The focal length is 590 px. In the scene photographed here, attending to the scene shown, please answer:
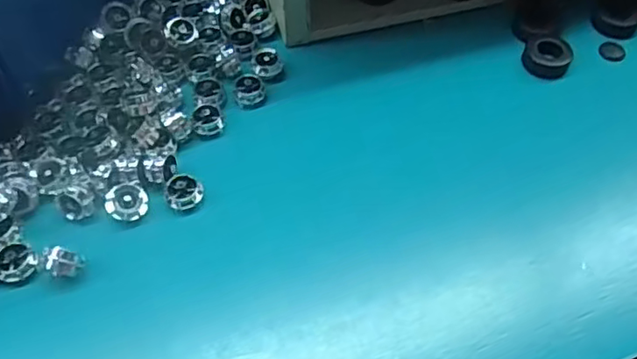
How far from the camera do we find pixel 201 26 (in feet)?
1.62

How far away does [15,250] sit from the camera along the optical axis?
37.2 centimetres

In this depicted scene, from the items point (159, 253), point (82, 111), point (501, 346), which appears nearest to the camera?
point (501, 346)

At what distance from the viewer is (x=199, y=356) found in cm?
34.7

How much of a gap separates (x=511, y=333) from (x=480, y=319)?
0.064 feet

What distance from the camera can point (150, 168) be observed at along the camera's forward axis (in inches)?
15.94

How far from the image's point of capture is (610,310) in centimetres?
36.3

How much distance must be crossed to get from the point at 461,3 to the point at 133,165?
323 mm

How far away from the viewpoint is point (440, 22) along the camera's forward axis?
1.755ft

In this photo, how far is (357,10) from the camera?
52.5 cm

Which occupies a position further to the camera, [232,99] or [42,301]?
[232,99]

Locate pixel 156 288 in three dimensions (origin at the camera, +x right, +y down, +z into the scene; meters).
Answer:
(-0.101, 0.068, 0.374)

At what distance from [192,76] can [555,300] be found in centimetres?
31.3

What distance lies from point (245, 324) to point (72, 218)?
13.8cm

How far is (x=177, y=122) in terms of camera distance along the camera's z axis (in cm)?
43.0

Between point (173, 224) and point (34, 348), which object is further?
point (173, 224)

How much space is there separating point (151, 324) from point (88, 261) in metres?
0.06

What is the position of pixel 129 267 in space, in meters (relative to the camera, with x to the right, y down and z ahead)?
(-0.121, 0.056, 0.383)

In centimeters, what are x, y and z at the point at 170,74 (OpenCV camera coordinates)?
(-11.6, -8.2, 46.6)

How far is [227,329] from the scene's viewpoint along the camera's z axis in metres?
0.36

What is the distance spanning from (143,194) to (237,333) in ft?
0.38

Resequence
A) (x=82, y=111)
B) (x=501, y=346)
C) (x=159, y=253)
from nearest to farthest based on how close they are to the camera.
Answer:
(x=501, y=346) → (x=159, y=253) → (x=82, y=111)

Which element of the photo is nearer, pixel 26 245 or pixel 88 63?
pixel 26 245
